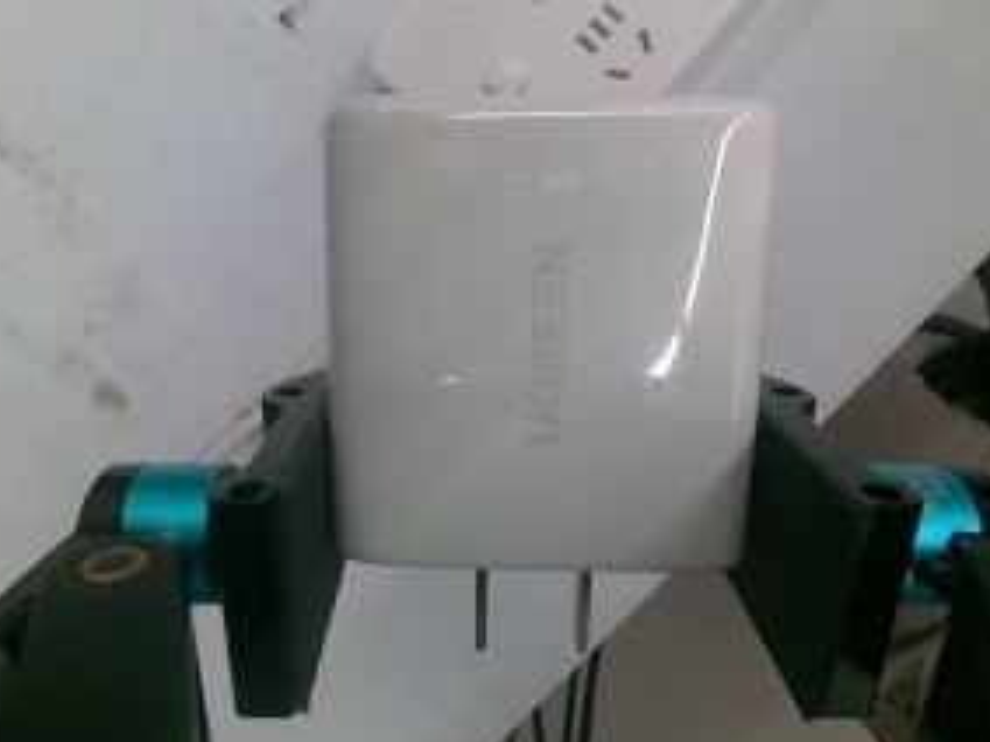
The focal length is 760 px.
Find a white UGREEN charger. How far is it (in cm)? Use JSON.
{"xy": [547, 229], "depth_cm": 8.9}
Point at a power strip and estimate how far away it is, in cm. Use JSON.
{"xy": [550, 47], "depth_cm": 25.1}
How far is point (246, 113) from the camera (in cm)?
28.9
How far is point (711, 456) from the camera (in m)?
0.094
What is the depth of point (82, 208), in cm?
29.9
